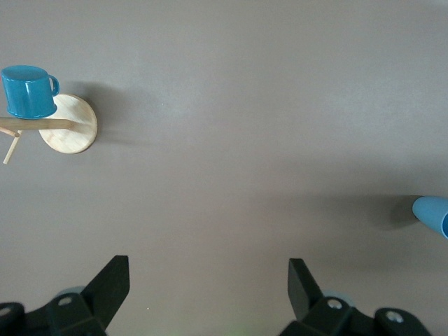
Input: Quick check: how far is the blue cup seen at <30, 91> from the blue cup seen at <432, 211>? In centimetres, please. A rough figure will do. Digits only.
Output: 79
